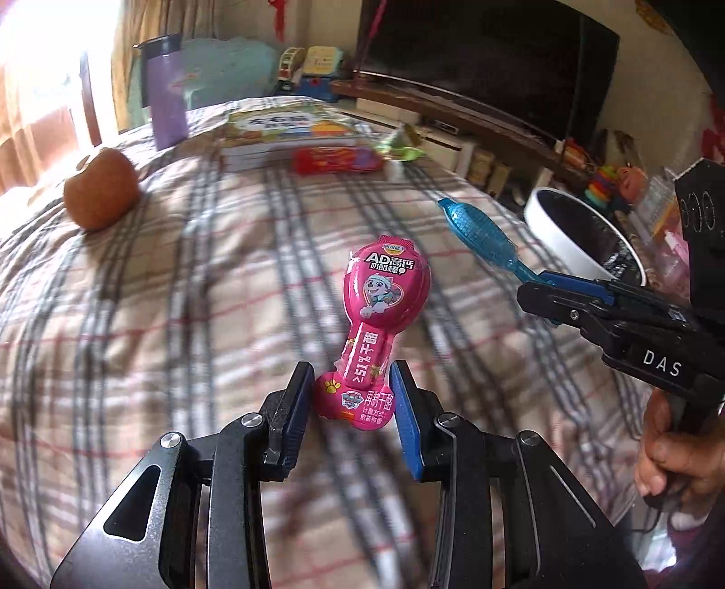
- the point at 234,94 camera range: 46 inches
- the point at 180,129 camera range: 12 inches
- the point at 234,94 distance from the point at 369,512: 70 inches
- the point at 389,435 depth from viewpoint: 5 inches
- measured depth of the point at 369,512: 4 inches
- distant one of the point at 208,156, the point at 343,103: The point at 343,103
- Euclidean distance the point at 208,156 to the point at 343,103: 49 inches
